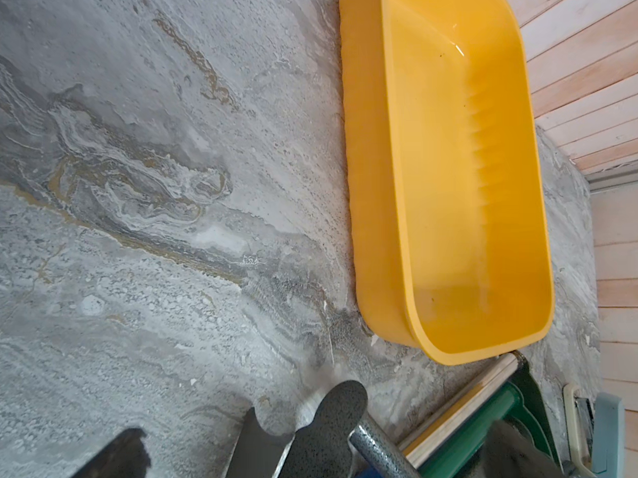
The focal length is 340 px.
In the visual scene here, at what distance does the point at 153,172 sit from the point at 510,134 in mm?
375

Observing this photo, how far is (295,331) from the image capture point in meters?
0.254

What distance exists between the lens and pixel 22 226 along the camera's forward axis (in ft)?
0.547

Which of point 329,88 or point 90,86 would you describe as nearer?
point 90,86

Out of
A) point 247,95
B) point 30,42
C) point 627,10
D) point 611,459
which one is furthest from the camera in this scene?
point 611,459

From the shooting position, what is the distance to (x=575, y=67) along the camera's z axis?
51.7cm

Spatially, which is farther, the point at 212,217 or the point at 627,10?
the point at 627,10

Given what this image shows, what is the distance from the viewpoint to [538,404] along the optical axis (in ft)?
1.255

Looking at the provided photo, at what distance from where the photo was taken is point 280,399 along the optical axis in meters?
0.239

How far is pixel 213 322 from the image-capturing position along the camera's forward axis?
0.218 meters

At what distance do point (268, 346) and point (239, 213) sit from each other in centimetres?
8.9

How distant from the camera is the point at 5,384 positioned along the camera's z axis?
15.5 cm

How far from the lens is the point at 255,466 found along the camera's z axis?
18.7cm

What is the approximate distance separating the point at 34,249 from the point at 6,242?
1.1 cm

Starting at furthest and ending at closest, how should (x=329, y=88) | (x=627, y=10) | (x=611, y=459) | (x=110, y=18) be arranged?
(x=611, y=459) > (x=627, y=10) > (x=329, y=88) > (x=110, y=18)

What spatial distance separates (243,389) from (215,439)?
0.031 meters

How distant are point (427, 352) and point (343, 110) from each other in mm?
206

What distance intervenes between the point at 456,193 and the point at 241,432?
1.050 feet

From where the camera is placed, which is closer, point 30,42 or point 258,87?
point 30,42

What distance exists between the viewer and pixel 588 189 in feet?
2.367

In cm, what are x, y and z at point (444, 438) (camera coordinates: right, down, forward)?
(11.4, 17.0, 31.2)

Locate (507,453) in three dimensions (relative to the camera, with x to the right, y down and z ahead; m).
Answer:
(0.045, 0.048, 0.082)

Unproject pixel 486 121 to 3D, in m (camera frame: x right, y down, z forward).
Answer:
(0.198, -0.129, 0.412)
